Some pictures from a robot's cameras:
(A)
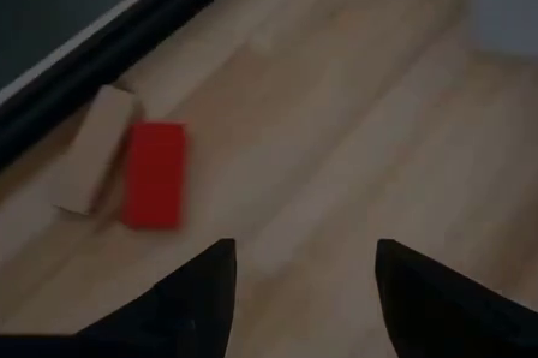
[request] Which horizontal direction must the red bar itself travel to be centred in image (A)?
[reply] right
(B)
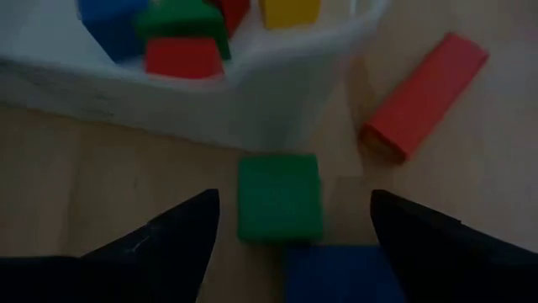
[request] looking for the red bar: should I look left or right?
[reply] right
